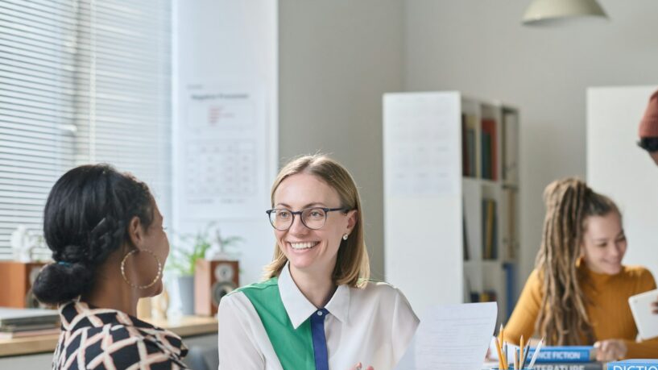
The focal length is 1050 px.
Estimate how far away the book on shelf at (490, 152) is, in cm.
565.6
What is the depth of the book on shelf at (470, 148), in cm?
539.5
